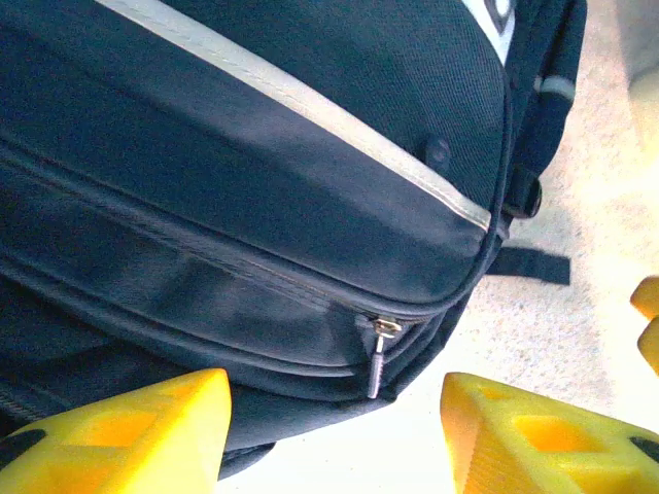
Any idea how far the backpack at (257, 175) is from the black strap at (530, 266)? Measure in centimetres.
27.4 cm

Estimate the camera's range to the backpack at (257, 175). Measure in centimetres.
13.3 cm

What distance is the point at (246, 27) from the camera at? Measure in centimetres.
13.6 cm

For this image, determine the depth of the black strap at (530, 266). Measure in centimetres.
32.7 cm

